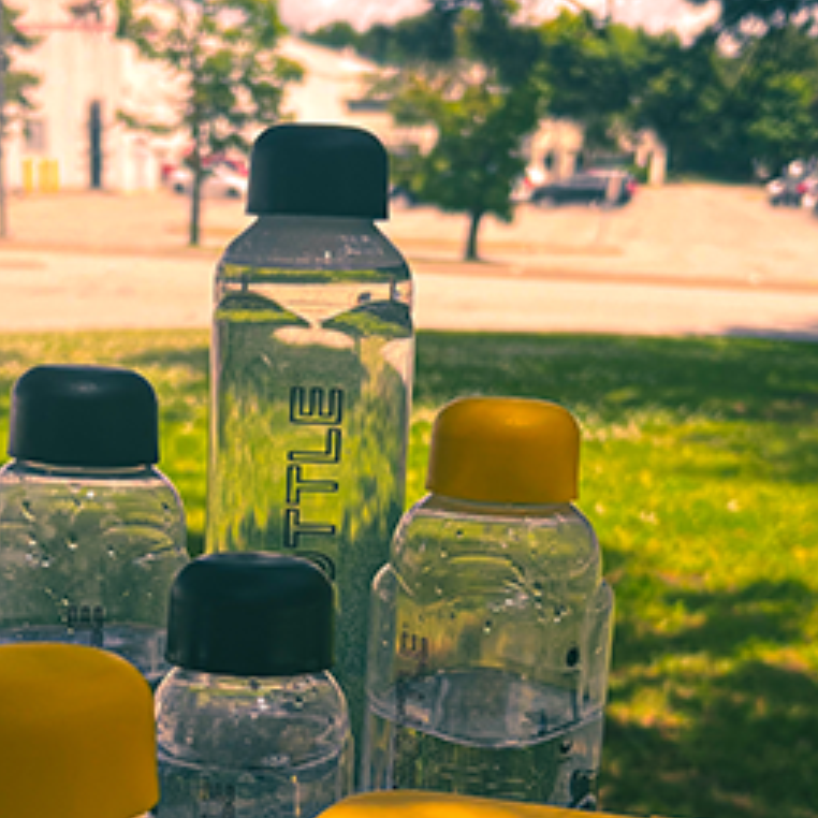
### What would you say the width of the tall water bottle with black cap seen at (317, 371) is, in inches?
2.7

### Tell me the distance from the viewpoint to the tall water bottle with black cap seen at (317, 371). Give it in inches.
31.9

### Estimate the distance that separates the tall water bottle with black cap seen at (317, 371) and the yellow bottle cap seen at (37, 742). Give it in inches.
11.7

